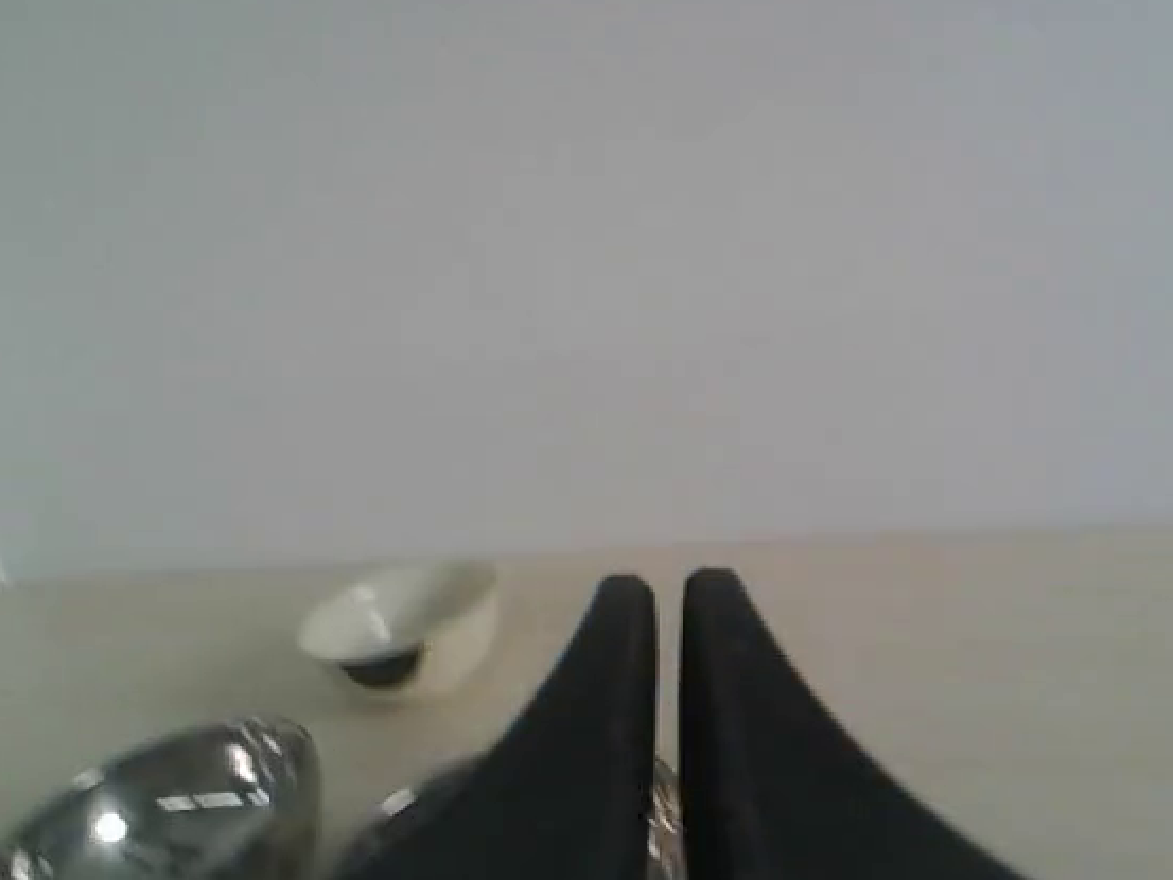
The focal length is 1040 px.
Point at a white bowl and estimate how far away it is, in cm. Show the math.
Location: (421, 613)
Edges: (299, 642), (496, 625)
Size in the image = √((496 − 299)² + (642 − 625)²) = 198 px
True size ≈ 11.7 cm
Distance from the camera = focal length × true size / size in the image = 1040 × 11.7 / 198 = 61.5 cm
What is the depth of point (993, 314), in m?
0.633
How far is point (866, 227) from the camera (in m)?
0.634
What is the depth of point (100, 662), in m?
0.791
